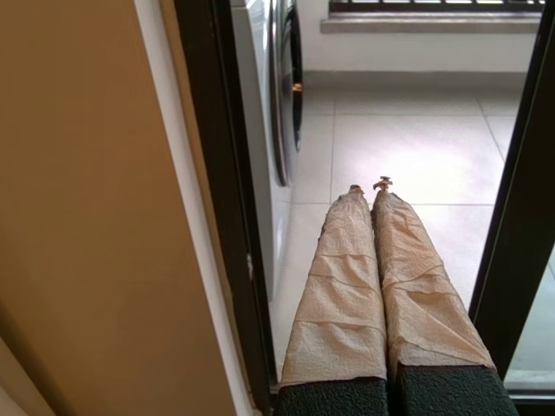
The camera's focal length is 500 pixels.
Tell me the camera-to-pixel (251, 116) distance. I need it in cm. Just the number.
83.6
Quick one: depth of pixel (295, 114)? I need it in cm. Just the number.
123.2
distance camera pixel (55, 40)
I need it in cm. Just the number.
40.6
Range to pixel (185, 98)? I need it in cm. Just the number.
50.9
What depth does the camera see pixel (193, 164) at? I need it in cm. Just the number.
54.8
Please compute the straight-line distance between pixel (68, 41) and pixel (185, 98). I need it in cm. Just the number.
12.6
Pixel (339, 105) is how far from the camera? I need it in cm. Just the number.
182.9
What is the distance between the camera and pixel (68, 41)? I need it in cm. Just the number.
40.6
